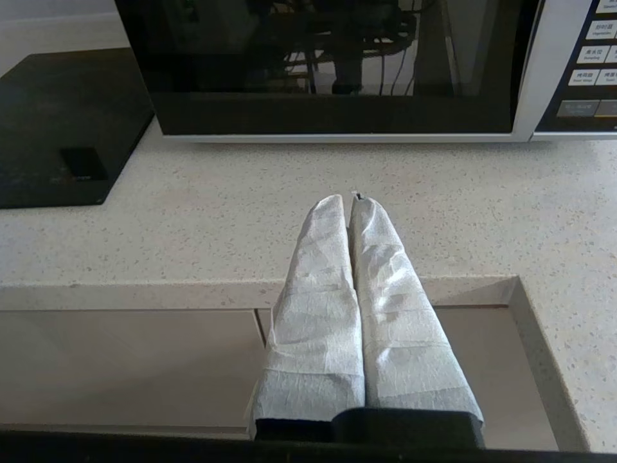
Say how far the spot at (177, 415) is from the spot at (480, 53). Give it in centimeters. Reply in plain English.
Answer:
The spot at (177, 415) and the spot at (480, 53) are 58.3 centimeters apart.
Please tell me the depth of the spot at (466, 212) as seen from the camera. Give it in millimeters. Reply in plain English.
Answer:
Relative to the camera, the spot at (466, 212) sits at a depth of 395 millimeters.
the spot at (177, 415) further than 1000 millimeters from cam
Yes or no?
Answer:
No.
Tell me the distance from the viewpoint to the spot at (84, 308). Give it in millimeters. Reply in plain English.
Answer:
In this image, the depth of the spot at (84, 308) is roughly 393 millimeters.
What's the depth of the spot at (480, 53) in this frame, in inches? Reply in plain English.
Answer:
From the lens, the spot at (480, 53) is about 15.2 inches away.
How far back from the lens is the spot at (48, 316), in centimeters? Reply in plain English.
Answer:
In this image, the depth of the spot at (48, 316) is roughly 40.3 centimeters.
